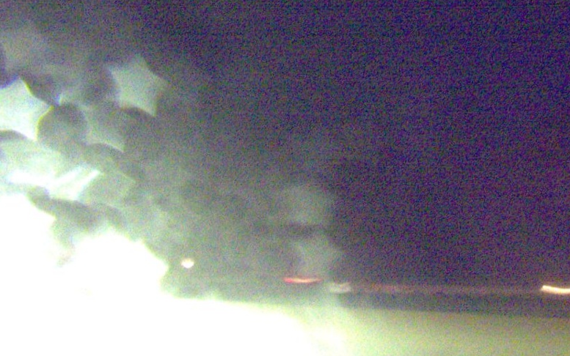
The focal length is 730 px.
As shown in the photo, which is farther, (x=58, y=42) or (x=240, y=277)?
(x=240, y=277)

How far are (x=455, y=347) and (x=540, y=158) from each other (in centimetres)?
3924

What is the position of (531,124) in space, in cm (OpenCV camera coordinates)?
(1553, -325, 4521)

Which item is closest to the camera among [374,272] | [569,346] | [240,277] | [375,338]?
[569,346]

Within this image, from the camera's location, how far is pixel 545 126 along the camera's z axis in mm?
45699

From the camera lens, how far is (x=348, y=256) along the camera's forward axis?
118 ft

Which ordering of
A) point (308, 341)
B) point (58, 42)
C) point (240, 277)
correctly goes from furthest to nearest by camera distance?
point (240, 277) → point (308, 341) → point (58, 42)

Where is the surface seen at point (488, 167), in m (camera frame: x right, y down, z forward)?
(14.16, -0.71, 49.88)

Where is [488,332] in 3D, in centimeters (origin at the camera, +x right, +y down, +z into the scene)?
(225, 166, 780)

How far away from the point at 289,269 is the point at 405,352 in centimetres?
2768

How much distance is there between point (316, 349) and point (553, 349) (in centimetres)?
340

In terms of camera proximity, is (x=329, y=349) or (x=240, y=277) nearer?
(x=329, y=349)

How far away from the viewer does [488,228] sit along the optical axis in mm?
48730

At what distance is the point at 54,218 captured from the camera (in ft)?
11.3

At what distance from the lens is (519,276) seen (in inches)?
1852

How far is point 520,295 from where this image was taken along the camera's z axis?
1068 cm

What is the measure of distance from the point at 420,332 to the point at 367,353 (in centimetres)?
82

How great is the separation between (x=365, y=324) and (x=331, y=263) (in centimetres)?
2686

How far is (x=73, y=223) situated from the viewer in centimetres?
362

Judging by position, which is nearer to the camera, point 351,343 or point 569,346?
point 569,346

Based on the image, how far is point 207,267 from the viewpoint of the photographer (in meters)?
75.4

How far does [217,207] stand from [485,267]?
163 ft

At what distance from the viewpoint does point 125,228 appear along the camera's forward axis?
338cm
